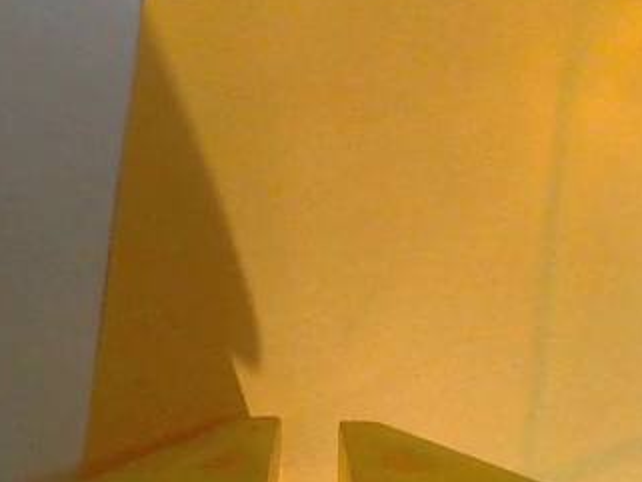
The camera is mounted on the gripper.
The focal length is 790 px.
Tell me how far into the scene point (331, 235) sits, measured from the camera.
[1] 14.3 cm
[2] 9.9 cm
[2] 9.9 cm
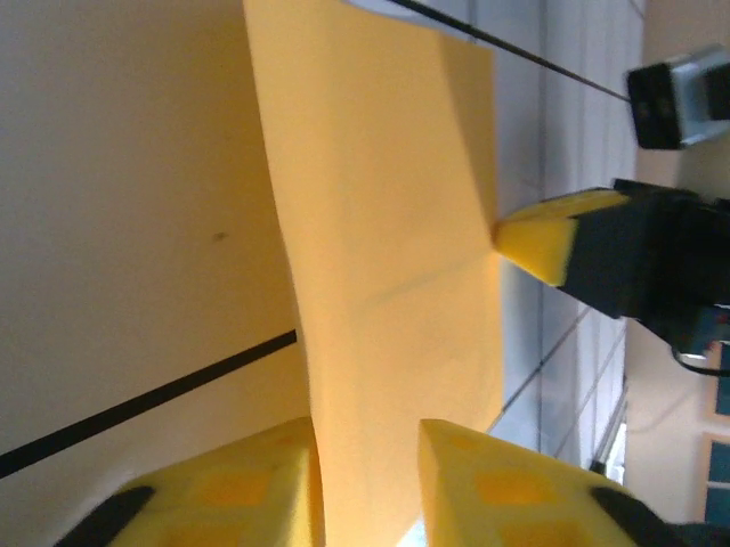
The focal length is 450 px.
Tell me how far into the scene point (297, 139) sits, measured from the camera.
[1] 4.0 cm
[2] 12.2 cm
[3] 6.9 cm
[2] 12.2 cm
